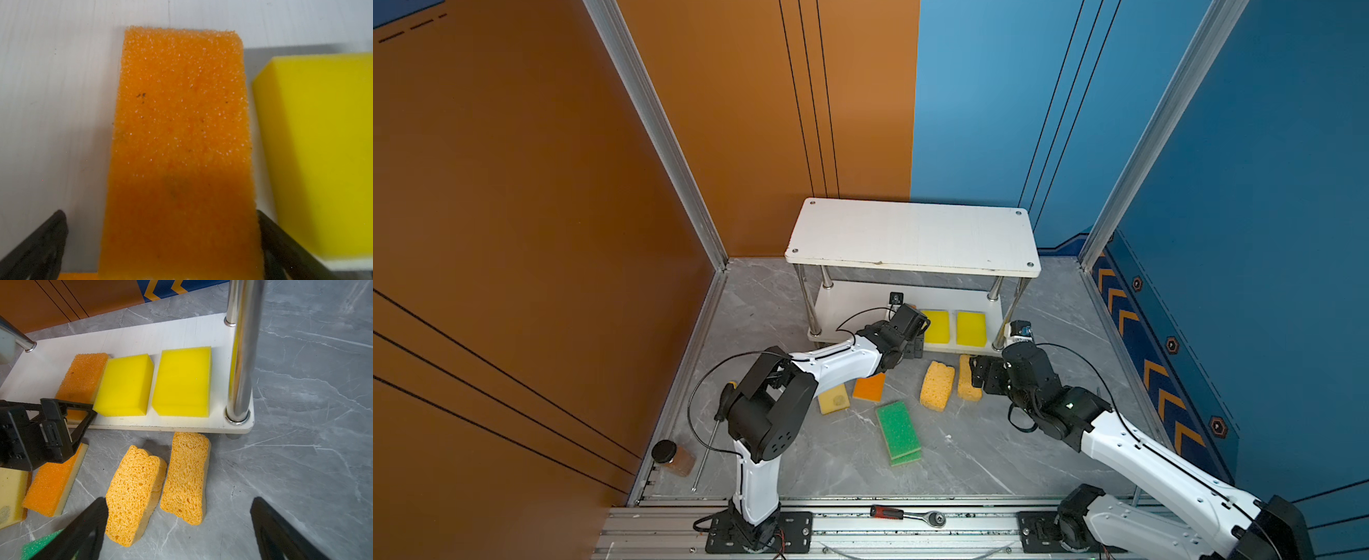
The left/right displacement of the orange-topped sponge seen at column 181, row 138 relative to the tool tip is 1.2 centimeters right.
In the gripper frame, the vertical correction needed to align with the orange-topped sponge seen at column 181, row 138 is 3.7 centimeters up.
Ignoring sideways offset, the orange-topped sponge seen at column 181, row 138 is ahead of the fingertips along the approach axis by 1.5 centimeters.
